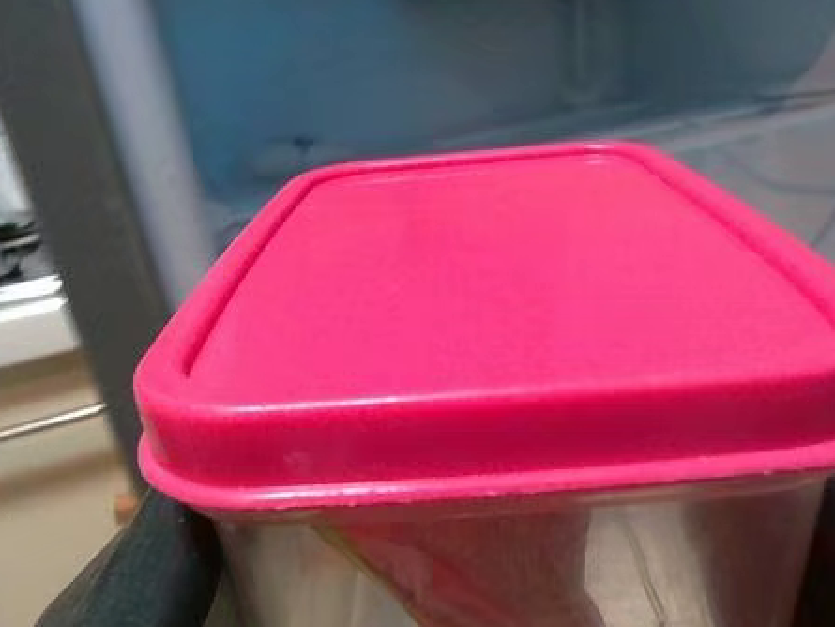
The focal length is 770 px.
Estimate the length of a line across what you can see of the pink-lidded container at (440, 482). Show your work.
Actual size ≈ 5.6 cm
Edge pixels: (151, 482), (822, 482)
Size in pixels = 822 − 151 = 671 px
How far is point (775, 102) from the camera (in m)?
0.444
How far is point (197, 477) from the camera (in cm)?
6.0
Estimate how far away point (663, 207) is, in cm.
9.5
